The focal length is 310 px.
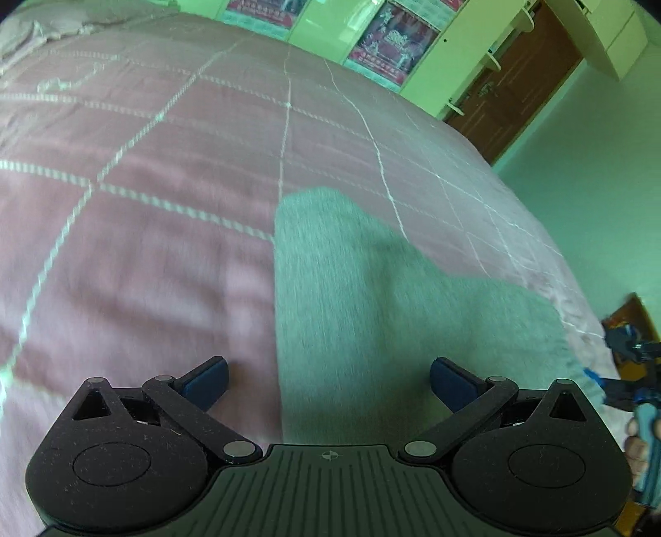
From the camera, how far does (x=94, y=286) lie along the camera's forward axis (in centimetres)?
13.5

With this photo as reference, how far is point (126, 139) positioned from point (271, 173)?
0.488 feet

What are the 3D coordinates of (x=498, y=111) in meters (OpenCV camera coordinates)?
(1.425, -1.475, 2.027)

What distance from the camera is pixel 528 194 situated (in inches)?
88.88

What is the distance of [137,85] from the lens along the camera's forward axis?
271mm

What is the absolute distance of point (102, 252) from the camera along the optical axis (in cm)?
15.0

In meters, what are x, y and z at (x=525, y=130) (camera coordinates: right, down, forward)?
(1.828, -1.458, 2.199)

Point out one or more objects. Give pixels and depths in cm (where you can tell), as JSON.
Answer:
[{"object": "pink quilted bedspread", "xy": [144, 231], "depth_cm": 17.5}, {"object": "rumpled cover", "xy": [32, 24]}, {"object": "brown door", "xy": [512, 86], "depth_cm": 181.3}]

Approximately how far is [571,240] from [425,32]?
1837 millimetres

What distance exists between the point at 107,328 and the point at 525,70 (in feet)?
9.554

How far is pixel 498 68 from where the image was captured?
1.502m

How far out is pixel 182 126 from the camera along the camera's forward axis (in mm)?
263

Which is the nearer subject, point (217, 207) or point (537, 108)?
point (217, 207)

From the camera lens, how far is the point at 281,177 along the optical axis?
0.949 feet

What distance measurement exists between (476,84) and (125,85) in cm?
249.4

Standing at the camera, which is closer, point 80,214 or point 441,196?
point 80,214

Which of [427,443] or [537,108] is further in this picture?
[537,108]

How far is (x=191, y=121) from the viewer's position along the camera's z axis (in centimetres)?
27.5
